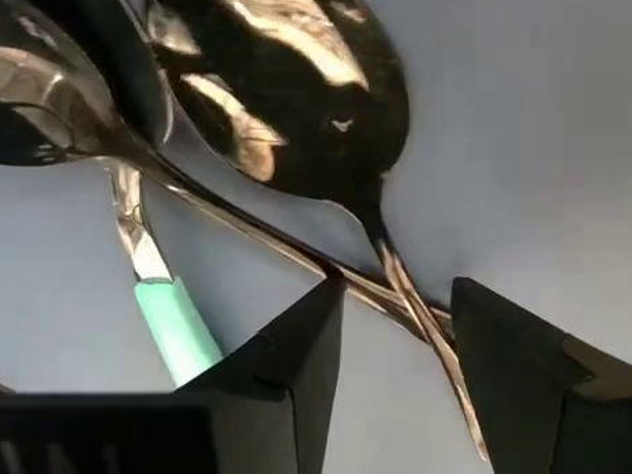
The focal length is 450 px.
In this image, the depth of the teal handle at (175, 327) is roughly five inches.
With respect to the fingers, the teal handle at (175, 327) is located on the left.
